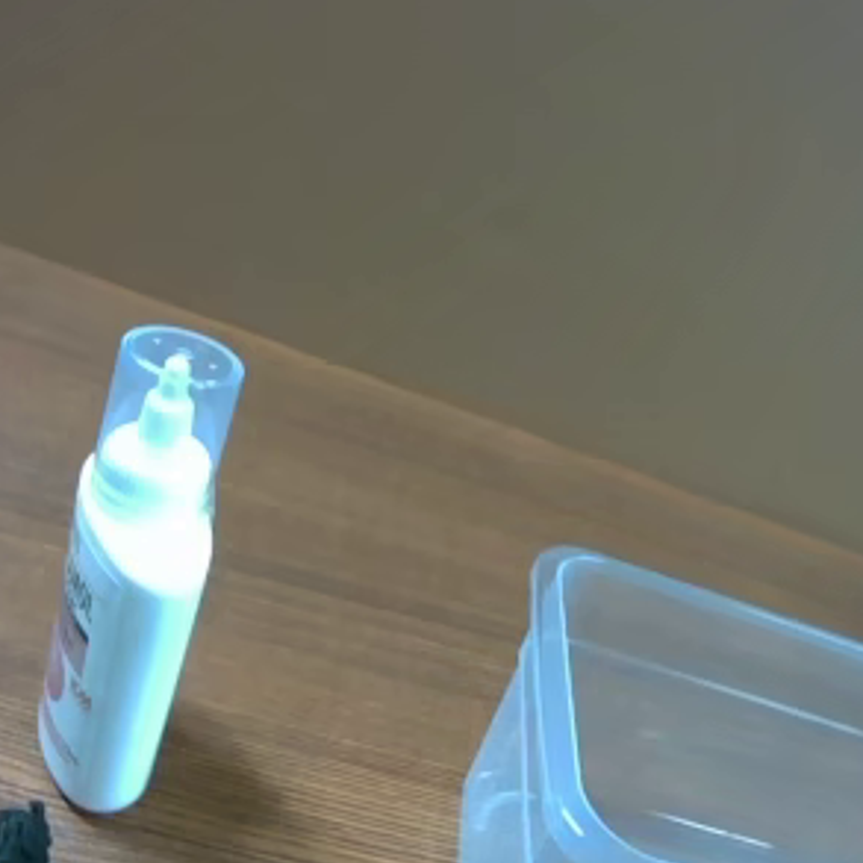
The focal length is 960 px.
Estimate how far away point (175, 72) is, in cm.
51.2
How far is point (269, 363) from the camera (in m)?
0.57
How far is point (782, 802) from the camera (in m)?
0.37
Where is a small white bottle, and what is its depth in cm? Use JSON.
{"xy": [139, 558], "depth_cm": 23.5}
